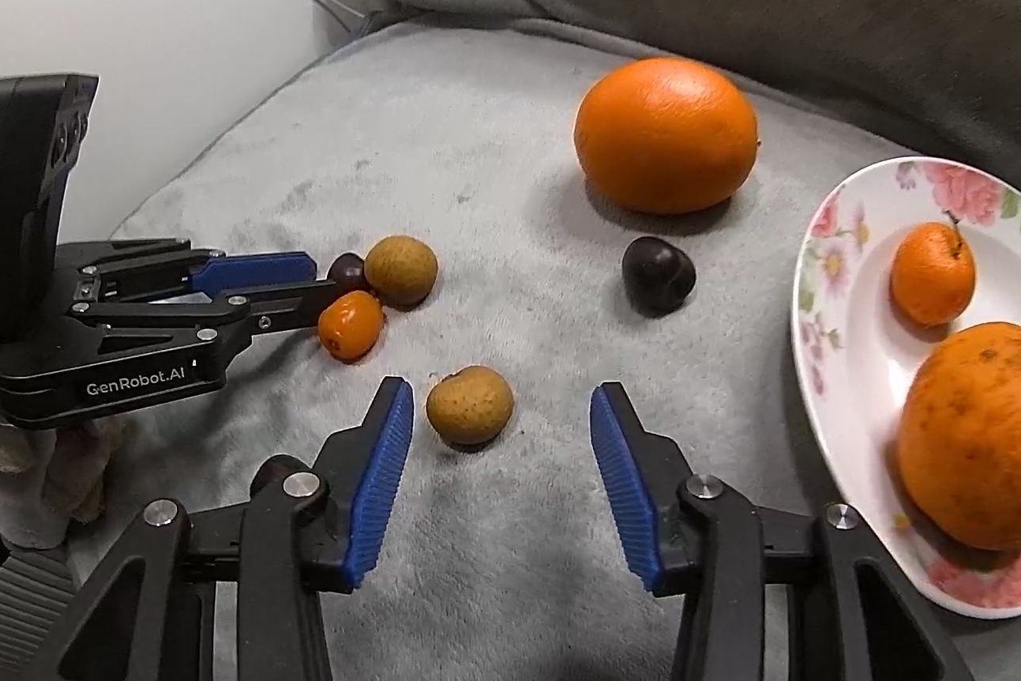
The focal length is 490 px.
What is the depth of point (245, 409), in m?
0.178
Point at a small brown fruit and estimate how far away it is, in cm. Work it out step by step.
Position in the image: (474, 403)
Endpoints: (437, 431), (505, 381)
Size in pixels = sqrt((505 - 437)^2 + (431 - 381)^2) = 84 px
Physical size ≈ 2.7 cm
Depth = focal length * physical size / size in pixels = 490 * 2.7 / 84 = 15.8 cm
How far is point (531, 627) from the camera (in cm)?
10.9
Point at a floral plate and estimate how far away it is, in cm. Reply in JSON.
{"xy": [859, 360], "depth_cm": 12.6}
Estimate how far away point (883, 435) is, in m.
0.110
